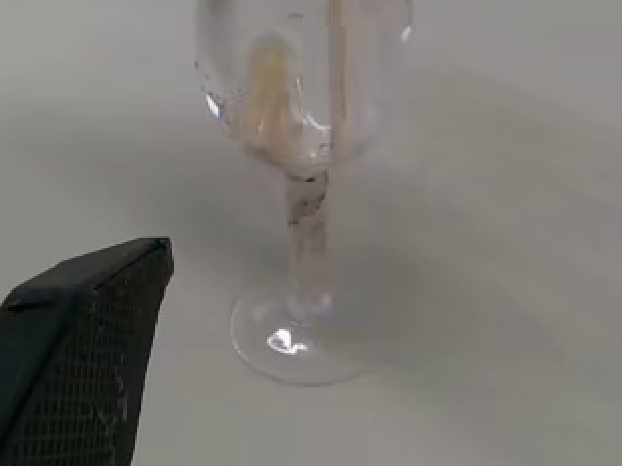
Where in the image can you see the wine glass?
(301, 138)

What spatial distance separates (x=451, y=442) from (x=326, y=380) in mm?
52

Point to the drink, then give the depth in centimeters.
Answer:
(336, 7), 21.5 centimeters

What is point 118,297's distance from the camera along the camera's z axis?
0.281ft

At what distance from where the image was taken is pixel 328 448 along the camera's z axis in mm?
279

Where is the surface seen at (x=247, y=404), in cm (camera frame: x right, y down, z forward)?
(-2.3, 6.2, 29.4)

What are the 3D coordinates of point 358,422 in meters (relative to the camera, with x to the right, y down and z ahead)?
(0.017, 0.068, 0.287)

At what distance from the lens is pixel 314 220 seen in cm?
29.1

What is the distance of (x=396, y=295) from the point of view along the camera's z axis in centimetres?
33.6

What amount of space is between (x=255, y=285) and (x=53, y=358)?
0.27 metres

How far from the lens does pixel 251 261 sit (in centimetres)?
35.4

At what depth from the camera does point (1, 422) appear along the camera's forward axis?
6.4 cm

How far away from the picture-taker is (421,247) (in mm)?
360

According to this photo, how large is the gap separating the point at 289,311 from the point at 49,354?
0.26 meters

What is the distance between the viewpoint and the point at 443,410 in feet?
0.95
